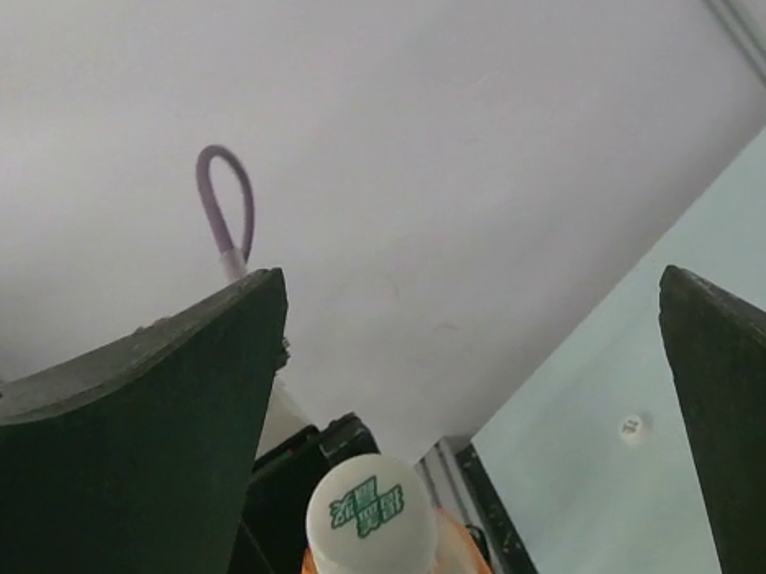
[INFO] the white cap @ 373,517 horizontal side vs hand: left
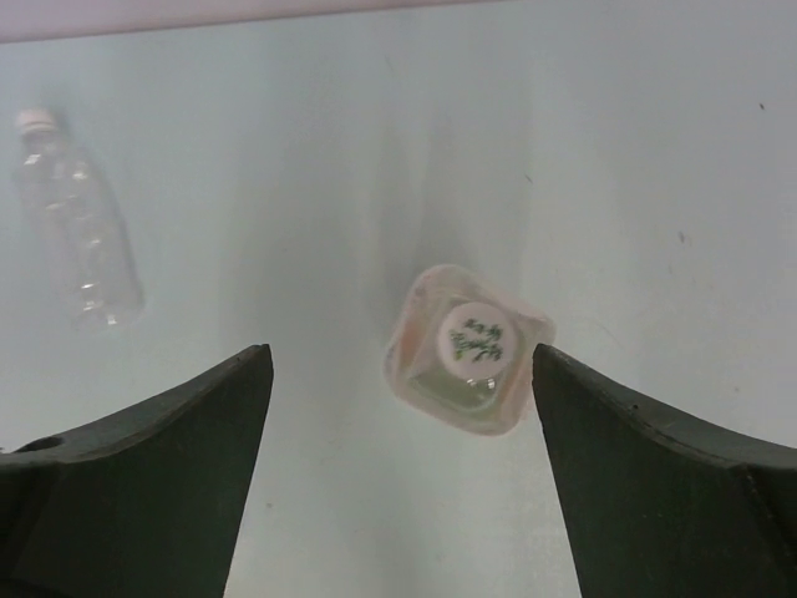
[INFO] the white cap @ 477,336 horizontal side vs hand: right
